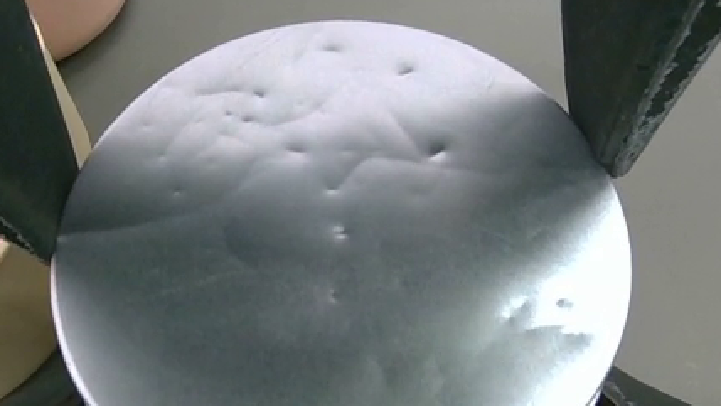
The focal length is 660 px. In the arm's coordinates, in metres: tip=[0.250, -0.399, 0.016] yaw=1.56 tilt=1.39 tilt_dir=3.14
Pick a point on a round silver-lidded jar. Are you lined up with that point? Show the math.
Round silver-lidded jar: pixel (342, 256)
Spot straight below the gripper: (346, 343)
Offset right in the picture ≈ 0.003 m
Offset up in the picture ≈ -0.015 m, after correcting for the viewing angle (in raw pixels, the point is above the landing spot)
Picture right, in the arm's axes = (cos(yaw), sin(yaw)) = (cos(1.56), sin(1.56)) = (0.011, 1.000)
Picture up, in the arm's axes = (-sin(yaw), cos(yaw)) = (-1.000, 0.011)
Move = offset right * picture right + offset up * picture up = 0.003 * (0.011, 1.000) + (-0.015) * (-1.000, 0.011) = (0.015, 0.003) m
Target = tip + move = (0.250, -0.399) + (0.015, 0.003) = (0.265, -0.396) m
Length of the move = sqrt(0.015^2 + 0.003^2) = 0.015 m
Lined up (within 0.02 m)? 0.015 < 0.02, so yes
